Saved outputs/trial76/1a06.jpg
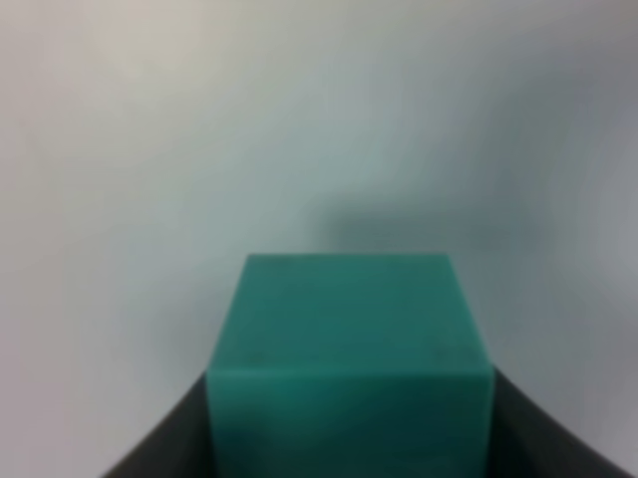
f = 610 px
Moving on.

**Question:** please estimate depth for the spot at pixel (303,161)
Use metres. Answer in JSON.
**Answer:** {"answer_m": 0.158}

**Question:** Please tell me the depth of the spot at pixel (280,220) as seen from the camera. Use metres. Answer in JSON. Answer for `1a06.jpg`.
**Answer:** {"answer_m": 0.162}

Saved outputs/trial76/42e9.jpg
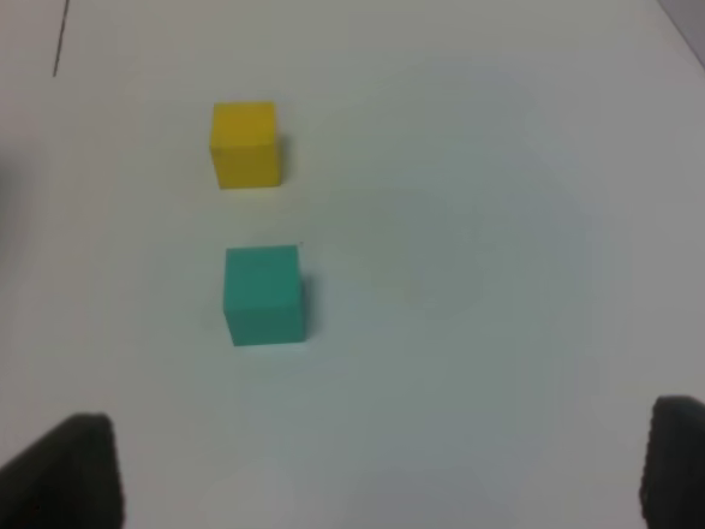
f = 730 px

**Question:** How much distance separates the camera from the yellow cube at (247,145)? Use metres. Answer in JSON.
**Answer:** {"answer_m": 0.448}

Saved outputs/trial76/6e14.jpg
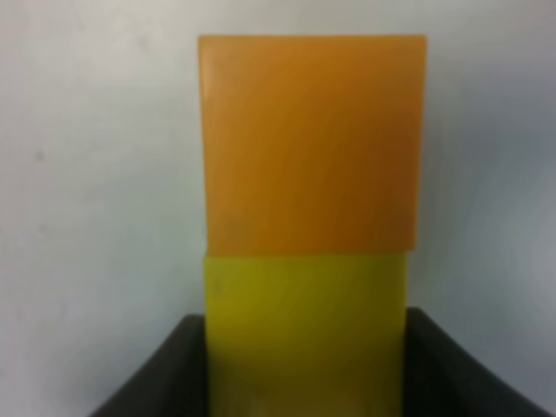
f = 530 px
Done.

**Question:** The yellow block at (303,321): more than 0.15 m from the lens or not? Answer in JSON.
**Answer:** {"answer": false}

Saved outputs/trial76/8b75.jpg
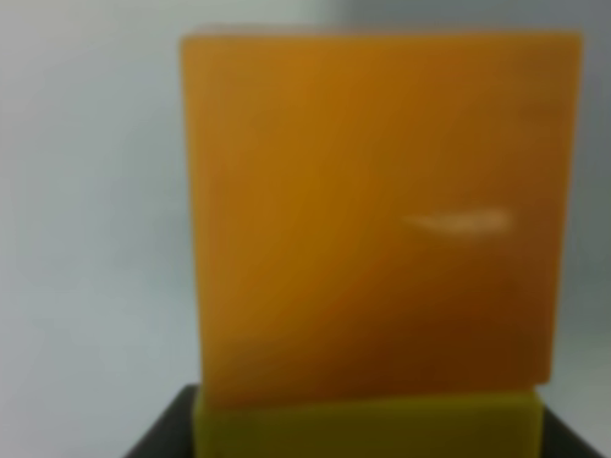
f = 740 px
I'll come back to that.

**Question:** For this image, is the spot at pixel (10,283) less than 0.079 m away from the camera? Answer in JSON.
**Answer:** {"answer": false}

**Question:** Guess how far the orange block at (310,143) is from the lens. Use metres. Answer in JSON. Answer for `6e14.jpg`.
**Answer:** {"answer_m": 0.111}

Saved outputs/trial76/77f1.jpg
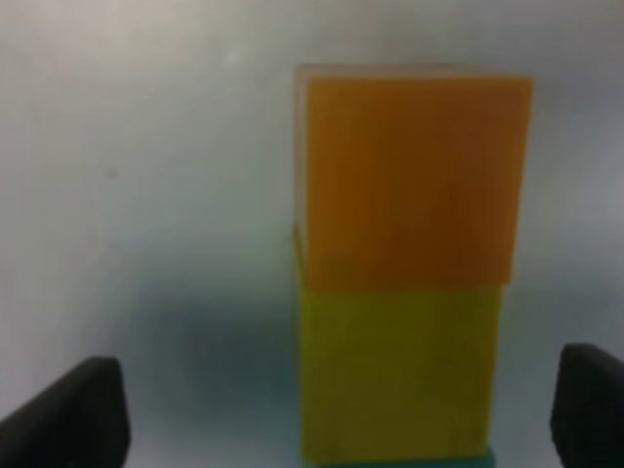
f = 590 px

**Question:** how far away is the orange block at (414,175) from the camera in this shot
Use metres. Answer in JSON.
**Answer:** {"answer_m": 0.109}

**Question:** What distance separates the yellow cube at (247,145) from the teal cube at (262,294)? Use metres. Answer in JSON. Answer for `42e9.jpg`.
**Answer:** {"answer_m": 0.116}

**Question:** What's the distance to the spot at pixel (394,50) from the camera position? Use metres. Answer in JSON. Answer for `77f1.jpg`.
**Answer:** {"answer_m": 0.145}

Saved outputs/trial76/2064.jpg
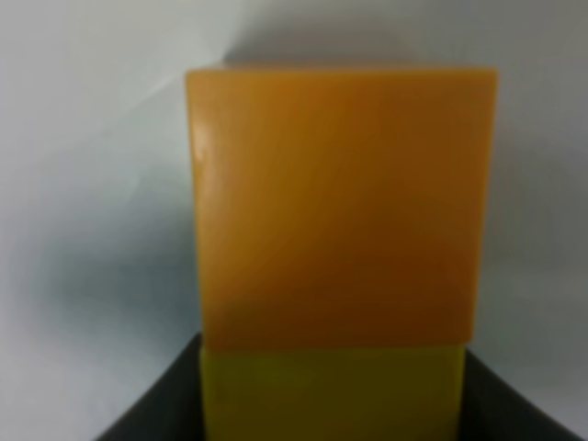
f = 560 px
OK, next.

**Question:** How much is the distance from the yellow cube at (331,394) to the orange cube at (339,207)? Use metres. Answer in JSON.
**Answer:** {"answer_m": 0.036}

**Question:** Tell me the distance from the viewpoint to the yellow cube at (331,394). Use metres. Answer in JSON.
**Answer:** {"answer_m": 0.104}

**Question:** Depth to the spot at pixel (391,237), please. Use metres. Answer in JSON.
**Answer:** {"answer_m": 0.096}

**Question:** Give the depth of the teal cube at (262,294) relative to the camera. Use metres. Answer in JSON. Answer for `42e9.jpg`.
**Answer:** {"answer_m": 0.373}

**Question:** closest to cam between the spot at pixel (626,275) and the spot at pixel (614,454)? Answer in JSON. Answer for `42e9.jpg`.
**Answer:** {"answer": "spot at pixel (614,454)"}

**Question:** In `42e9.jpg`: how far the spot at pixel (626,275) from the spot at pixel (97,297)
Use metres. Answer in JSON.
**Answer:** {"answer_m": 0.308}

